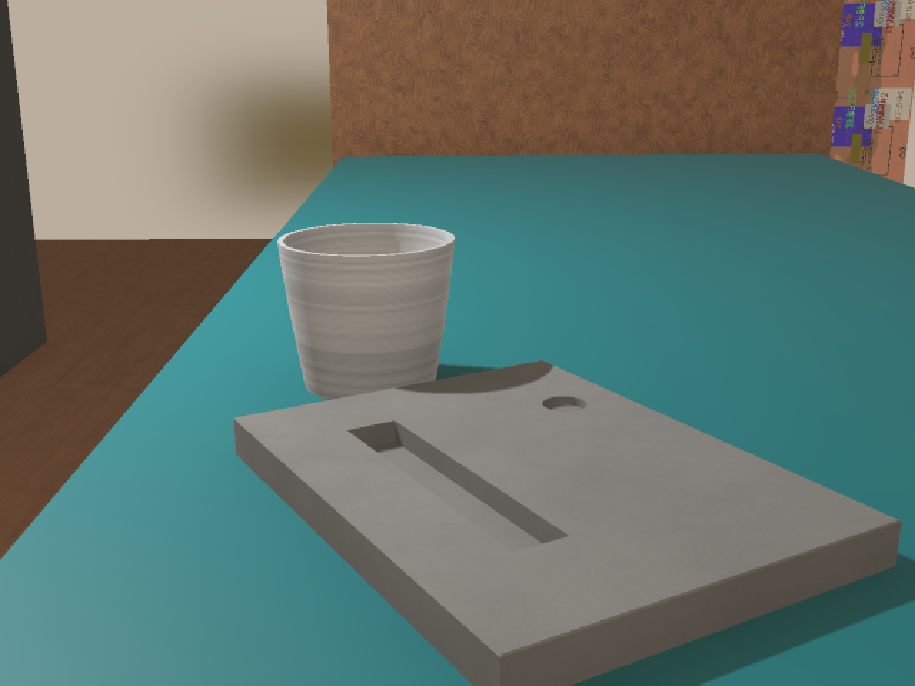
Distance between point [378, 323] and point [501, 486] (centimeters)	11.8
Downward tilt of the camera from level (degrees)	16
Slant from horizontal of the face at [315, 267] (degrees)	85
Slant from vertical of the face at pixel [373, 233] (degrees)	5
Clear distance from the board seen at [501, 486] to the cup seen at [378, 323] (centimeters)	1.9
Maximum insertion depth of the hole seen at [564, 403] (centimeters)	0.3
